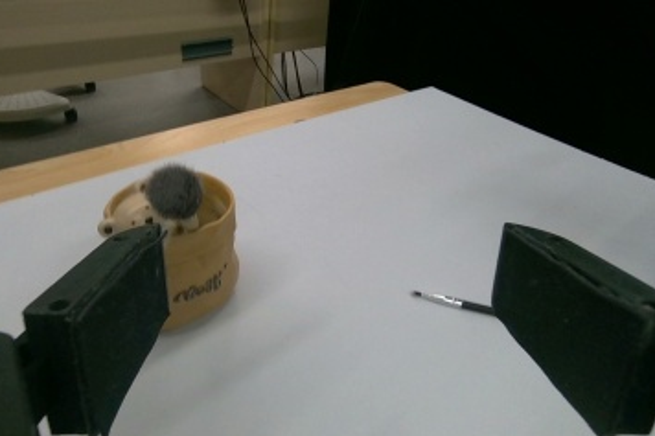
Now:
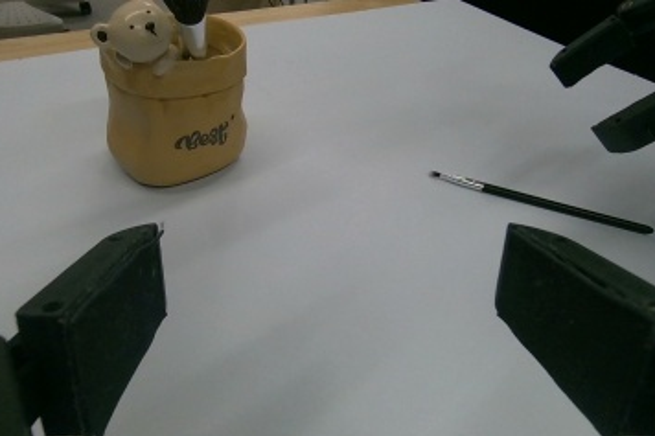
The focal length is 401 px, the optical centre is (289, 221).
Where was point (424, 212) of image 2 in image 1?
[407, 337]
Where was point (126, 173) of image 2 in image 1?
hidden
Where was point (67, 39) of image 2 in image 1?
[74, 161]
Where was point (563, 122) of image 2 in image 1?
[537, 219]
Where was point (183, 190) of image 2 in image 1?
[182, 331]
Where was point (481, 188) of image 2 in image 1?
[460, 305]
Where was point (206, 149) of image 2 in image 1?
[202, 297]
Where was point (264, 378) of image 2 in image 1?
out of view
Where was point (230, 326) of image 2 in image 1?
out of view
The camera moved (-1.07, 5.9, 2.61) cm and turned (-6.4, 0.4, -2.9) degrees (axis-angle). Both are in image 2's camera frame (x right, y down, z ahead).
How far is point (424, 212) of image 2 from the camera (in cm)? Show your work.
Match in image 1: (407, 337)
Lens distortion: small
Corrected for the turn = (407, 337) rotated by (6.4, -0.4, 2.9) degrees = (396, 295)
Parallax in y = 295 - 212 = 83 px
Pixels from centre = 295 - 221 = 74 px
Depth = (focal length * move down - pixels from centre * move ahead) / parallax = (401 * 5.9 - 74 * 2.61) / 83 = (2365.9 - 193.14) / 83 = 2172.76 / 83 = 26.2 cm
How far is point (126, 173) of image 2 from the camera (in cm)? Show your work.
Match in image 1: hidden, so can't triangulate
Estimated depth: about 24.9 cm
